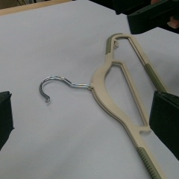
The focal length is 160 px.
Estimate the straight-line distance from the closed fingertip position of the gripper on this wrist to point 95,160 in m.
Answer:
0.098

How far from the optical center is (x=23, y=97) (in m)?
0.221

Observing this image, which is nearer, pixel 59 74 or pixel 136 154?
pixel 136 154

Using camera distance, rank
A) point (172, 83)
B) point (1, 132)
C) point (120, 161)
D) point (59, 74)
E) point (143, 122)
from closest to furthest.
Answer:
point (1, 132), point (120, 161), point (143, 122), point (59, 74), point (172, 83)

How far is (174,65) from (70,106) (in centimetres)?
25.8

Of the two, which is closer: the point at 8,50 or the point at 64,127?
the point at 64,127

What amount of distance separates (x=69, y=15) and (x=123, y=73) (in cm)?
27.5

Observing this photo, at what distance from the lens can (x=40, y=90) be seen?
0.233 m

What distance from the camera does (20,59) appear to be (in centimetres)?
28.2

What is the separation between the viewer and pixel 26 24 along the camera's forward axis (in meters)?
0.387

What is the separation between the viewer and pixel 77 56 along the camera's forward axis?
324mm

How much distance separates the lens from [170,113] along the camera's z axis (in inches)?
3.43

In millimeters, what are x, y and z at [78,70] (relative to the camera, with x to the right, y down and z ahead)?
(-20, -34, 292)

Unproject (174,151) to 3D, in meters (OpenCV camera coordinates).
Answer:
(0.041, 0.030, 0.087)

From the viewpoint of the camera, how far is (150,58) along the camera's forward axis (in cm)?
37.2

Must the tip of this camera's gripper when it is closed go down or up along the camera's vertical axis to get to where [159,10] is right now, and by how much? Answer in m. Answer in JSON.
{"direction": "up", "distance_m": 0.089}

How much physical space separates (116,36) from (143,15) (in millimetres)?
242

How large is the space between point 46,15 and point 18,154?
39.9 centimetres

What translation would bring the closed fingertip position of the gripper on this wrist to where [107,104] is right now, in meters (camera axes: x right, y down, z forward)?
(0.032, 0.013, 0.127)

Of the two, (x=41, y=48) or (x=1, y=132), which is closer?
(x=1, y=132)

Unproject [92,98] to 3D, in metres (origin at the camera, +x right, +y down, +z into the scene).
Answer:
(0.003, 0.014, 0.248)

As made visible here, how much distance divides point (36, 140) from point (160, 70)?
0.274 m

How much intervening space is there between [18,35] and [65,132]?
0.260 meters

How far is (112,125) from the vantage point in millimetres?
221

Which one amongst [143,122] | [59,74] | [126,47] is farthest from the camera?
[126,47]

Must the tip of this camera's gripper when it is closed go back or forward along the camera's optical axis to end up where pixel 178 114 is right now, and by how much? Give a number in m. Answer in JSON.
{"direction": "back", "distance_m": 0.031}

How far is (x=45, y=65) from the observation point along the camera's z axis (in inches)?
11.13
